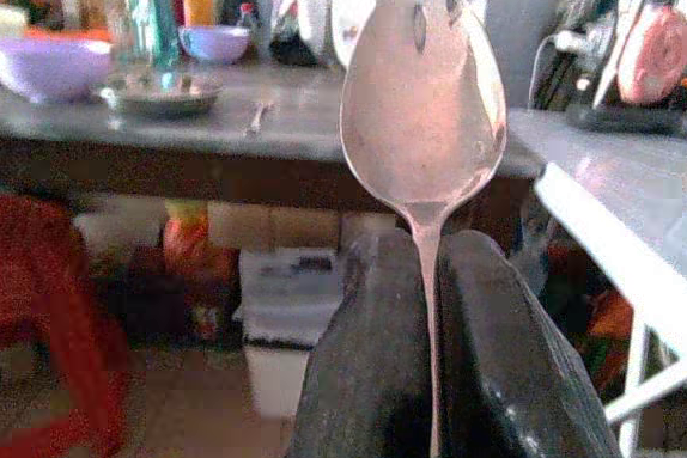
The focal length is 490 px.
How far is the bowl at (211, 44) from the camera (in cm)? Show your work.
Real size: about 12.6 cm
Endpoints: (182, 44), (248, 44)
Apparent size = 248 - 182 = 66 px
Distance = focal length * real size / apparent size = 490 * 12.6 / 66 = 93.5 cm
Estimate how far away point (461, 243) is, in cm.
9.4
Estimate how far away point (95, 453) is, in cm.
96.0
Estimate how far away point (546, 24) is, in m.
1.025
